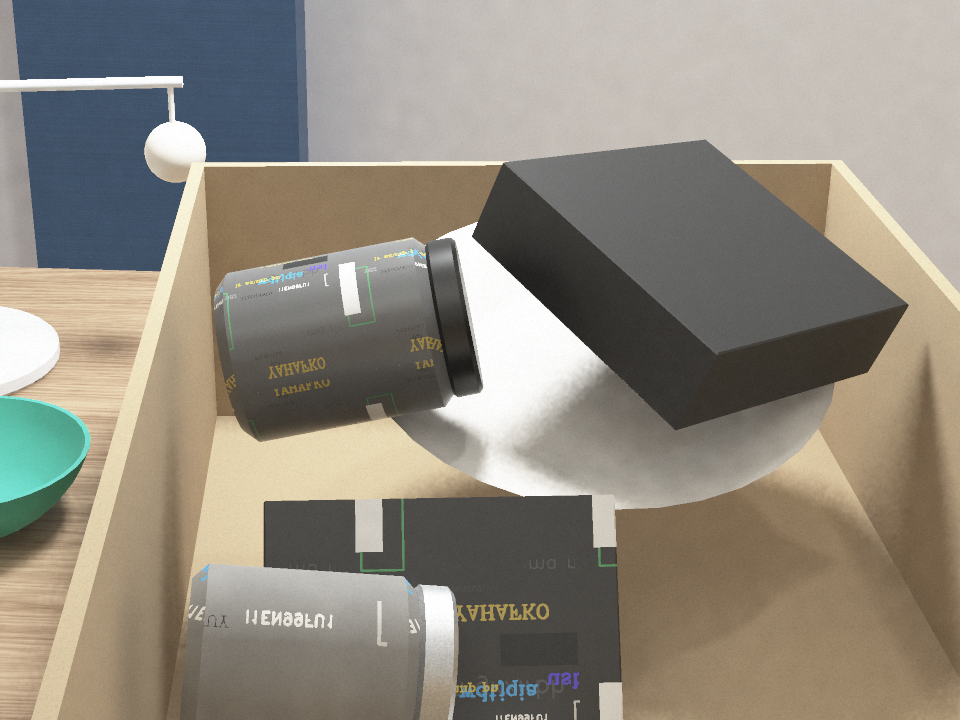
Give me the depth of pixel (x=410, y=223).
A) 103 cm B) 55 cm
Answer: A)
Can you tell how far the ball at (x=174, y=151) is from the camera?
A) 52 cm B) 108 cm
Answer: B)
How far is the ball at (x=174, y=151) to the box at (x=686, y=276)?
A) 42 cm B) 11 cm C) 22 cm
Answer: A)
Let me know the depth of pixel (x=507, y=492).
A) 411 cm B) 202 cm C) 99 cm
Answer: C)
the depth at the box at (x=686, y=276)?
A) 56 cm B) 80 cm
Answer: B)
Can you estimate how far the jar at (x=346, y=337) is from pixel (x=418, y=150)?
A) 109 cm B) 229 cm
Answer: B)
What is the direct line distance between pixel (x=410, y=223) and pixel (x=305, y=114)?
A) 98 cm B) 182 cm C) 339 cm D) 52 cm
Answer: B)
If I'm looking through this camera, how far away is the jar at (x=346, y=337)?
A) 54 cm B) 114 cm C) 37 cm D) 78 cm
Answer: D)
